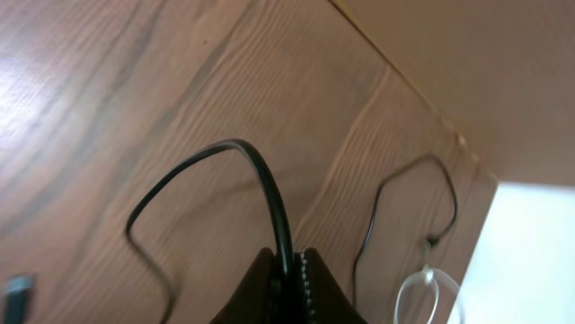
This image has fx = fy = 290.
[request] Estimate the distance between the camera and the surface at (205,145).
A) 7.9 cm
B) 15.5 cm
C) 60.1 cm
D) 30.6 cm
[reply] D)
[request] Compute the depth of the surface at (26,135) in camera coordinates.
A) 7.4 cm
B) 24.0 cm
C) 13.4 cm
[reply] B)
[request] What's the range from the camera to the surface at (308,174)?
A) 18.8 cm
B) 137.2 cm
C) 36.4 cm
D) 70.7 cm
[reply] C)
